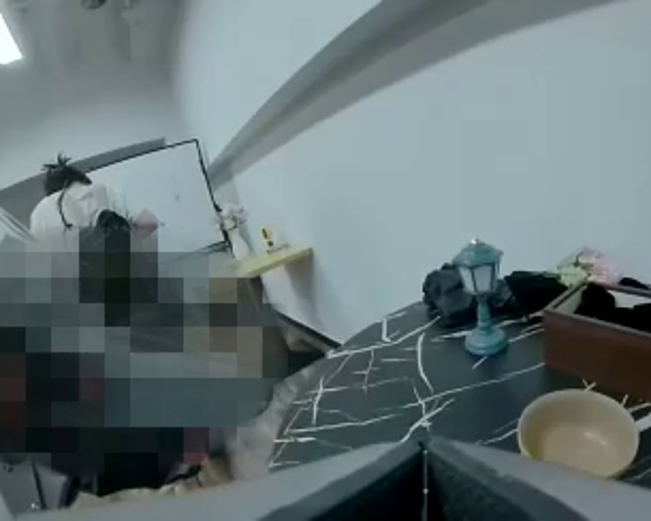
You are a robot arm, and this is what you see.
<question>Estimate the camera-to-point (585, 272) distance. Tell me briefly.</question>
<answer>About 46 centimetres.</answer>
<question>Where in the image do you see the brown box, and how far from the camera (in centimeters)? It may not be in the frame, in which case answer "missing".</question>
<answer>(620, 342), 26 centimetres</answer>
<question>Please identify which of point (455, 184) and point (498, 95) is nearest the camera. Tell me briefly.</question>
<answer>Point (498, 95), it seems.</answer>
